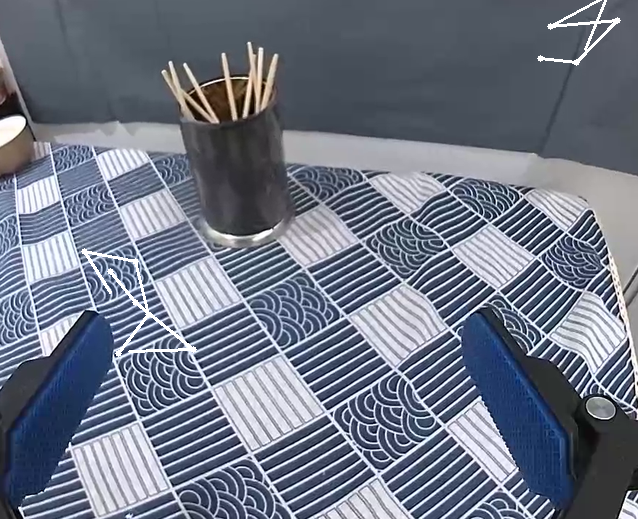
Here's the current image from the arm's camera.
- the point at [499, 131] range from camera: 0.566 m.
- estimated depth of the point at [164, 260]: 0.492 m.
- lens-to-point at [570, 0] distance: 0.405 m.
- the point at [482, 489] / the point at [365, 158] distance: 0.471 m.
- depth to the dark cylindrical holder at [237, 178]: 0.443 m.
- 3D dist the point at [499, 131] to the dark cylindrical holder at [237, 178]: 0.366 m.
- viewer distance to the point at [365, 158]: 0.637 m.
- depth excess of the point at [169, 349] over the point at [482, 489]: 0.099 m.
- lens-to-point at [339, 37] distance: 0.512 m.
